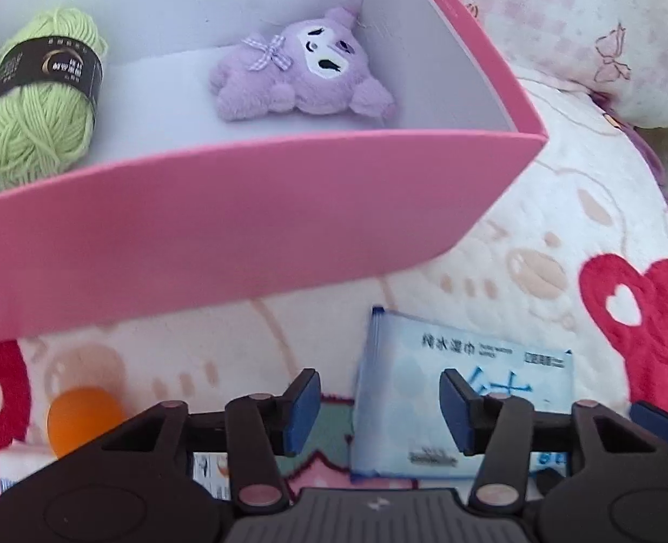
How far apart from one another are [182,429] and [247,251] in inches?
3.04

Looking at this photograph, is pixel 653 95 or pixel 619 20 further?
pixel 653 95

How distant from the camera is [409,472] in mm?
154

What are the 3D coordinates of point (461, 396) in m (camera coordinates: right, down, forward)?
(0.037, 0.037, 0.111)

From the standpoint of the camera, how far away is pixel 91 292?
0.467 feet

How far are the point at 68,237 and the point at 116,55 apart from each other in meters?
0.215

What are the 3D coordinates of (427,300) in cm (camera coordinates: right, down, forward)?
(4.9, 1.5, 21.0)

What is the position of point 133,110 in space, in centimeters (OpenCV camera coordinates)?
(-13.4, -10.5, 22.8)

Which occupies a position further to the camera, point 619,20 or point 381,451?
point 619,20

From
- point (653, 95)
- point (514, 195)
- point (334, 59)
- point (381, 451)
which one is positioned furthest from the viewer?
point (653, 95)

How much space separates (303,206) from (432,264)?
113 mm

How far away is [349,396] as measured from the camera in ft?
0.604

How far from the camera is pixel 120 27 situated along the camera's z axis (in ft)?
0.707

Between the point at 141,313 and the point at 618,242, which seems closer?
the point at 141,313

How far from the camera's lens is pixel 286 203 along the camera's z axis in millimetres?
123

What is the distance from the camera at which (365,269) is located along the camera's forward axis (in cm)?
19.6

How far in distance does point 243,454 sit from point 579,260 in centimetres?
25.3

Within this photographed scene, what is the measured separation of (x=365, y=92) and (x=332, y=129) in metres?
0.031

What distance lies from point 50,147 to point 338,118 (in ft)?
0.566

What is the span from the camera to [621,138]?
0.319m

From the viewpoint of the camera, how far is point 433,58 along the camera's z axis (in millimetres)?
181

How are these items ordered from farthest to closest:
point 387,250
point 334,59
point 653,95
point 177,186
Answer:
point 653,95 → point 334,59 → point 387,250 → point 177,186

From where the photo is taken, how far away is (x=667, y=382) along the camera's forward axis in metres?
0.206
